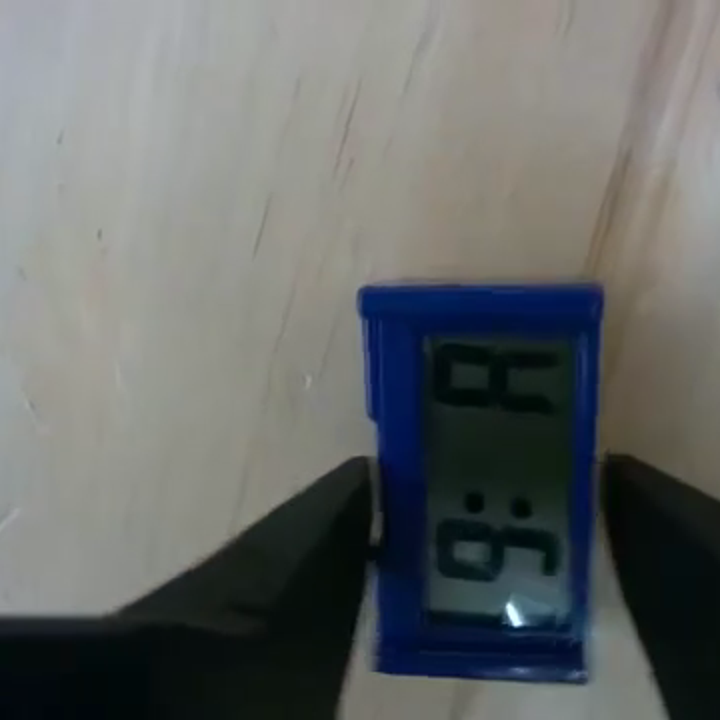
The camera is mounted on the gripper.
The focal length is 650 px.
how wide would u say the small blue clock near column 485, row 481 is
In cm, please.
3.1 centimeters

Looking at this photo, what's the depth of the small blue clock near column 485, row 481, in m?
0.093 meters

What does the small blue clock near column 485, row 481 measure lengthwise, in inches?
2.2 inches

